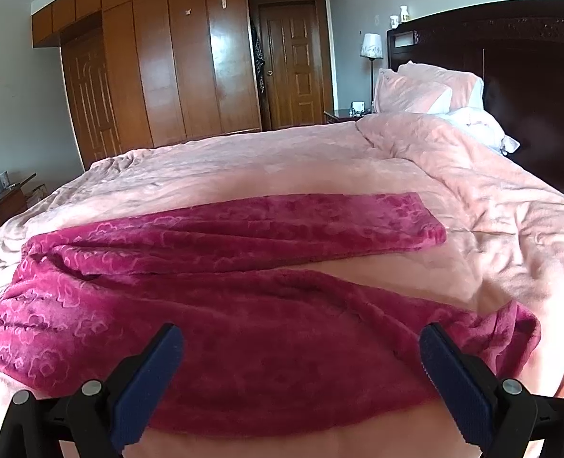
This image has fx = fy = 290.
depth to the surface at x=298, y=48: 126.2 inches.
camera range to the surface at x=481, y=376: 2.5 inches.
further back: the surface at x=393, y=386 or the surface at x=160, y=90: The surface at x=160, y=90.
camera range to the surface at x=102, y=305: 14.0 inches.
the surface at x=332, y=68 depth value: 126.2 inches.
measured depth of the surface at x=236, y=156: 47.1 inches.
